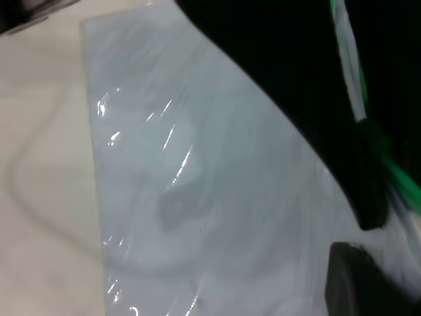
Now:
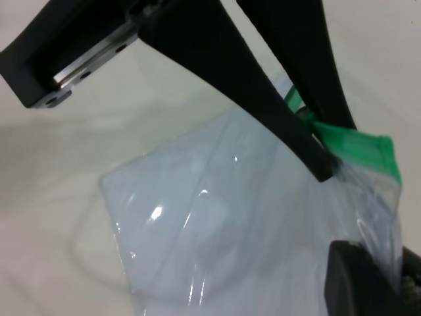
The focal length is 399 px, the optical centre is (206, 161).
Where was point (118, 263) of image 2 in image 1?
[96, 183]
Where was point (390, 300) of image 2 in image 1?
on the gripper
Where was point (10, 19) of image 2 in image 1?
out of view
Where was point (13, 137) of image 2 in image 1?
out of view
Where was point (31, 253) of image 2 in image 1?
out of view
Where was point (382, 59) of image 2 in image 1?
out of view
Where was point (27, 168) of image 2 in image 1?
out of view
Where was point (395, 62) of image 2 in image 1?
out of view
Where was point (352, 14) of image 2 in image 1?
out of view
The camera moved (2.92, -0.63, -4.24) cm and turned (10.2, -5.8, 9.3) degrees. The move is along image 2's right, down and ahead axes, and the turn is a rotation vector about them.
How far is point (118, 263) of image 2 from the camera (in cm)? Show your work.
In image 1: (96, 183)
Lens distortion: small
Without the rotation = (96, 183) rotated by (-10.2, 5.8, -9.3) degrees = (147, 269)
Shift in x = 147 - 118 = 29 px
Pixels from centre = 147 - 206 = -59 px
Depth = (focal length * move right - pixels from centre * move ahead) / shift = (399 * 2.92 - (-59) * (-4.24)) / 29 = (1165.08 - 250.16) / 29 = 914.92 / 29 = 31.5 cm
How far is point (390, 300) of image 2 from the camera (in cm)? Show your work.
In image 1: it moves with the camera, so can't triangulate
Depth by eye ~ 9.3 cm
